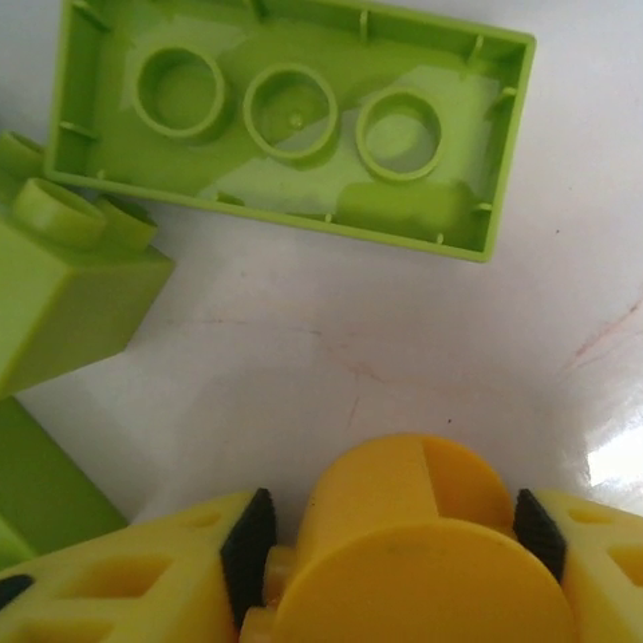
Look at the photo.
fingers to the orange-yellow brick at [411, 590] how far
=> 3 cm
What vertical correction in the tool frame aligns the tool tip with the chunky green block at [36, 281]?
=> Up by 5 cm
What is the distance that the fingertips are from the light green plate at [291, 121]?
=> 7 cm
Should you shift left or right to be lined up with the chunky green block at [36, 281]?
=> Left
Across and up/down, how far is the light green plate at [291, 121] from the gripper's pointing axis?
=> Left by 2 cm / up by 6 cm
